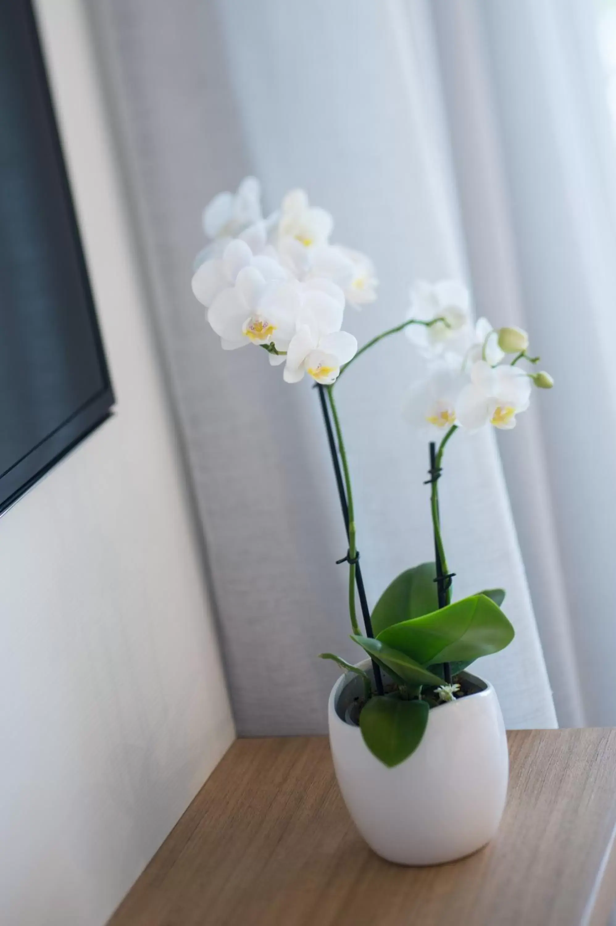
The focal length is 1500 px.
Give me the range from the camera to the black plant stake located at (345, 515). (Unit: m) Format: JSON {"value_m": 1.19}
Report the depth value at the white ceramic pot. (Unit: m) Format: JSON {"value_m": 1.09}
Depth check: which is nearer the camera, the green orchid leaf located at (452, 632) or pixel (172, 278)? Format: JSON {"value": "green orchid leaf located at (452, 632)"}
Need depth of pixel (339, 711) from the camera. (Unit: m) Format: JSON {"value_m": 1.15}
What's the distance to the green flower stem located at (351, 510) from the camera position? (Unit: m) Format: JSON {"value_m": 1.15}
